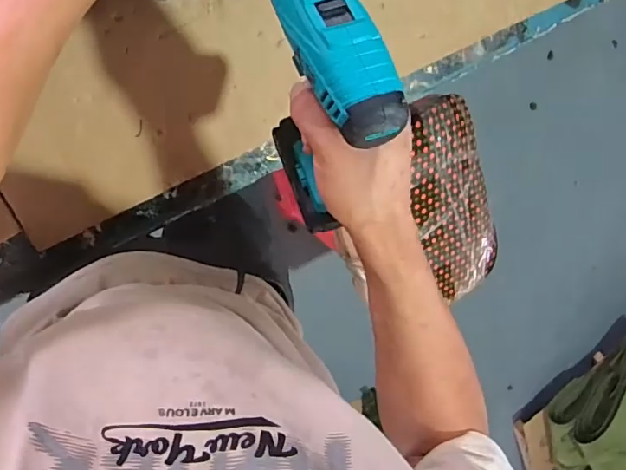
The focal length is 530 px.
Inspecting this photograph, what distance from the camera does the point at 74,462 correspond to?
8.86 inches

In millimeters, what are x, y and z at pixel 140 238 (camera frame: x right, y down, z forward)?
(-221, 5, 658)

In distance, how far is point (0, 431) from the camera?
223 mm

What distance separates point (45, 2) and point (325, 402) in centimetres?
32.1

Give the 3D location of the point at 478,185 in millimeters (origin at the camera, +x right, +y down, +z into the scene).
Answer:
(346, -94, 1058)

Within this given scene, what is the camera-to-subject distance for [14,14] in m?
0.270

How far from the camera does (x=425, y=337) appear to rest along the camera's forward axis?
1.270 ft

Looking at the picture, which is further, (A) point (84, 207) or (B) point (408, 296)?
(A) point (84, 207)

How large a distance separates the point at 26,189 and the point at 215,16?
0.322m

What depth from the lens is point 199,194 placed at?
2.235ft

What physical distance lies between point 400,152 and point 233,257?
36.4 centimetres

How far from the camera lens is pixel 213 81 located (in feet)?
2.036

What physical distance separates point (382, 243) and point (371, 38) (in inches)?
5.24

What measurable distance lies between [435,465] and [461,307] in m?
1.848

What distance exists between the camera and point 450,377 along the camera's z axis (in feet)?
1.272

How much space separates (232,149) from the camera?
668 mm

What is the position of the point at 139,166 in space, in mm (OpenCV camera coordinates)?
(-215, -86, 632)

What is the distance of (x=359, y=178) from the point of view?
1.107ft

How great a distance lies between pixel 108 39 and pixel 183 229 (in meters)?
0.258
